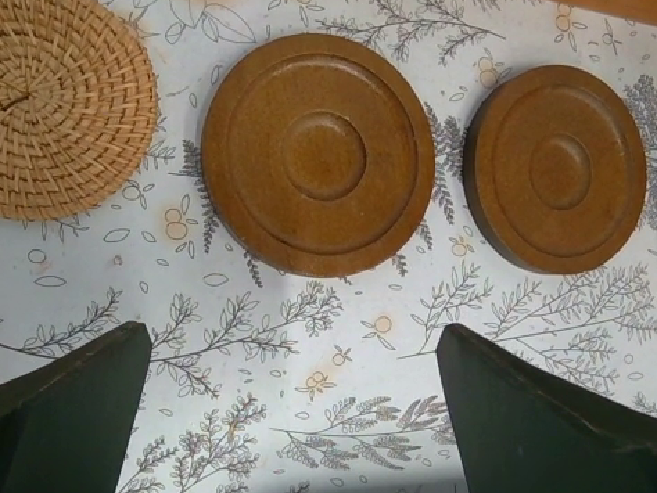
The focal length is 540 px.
Is it the case that the tan woven coaster at <15, 92> lies farther from the camera than point <97, 380>? Yes
Depth-wise, point <445, 22> or point <185, 280>: which comes first? Reply in plain English. Checking point <445, 22> against point <185, 280>, the one with less depth is point <185, 280>.
in the picture how much farther away point <544, 87> is than point <248, 285>
Reply in plain English. The depth of point <544, 87> exceeds that of point <248, 285> by 45 mm.
what depth is point <376, 436> at
Reply in plain English. The estimated depth of point <376, 436> from the camera is 255 mm.
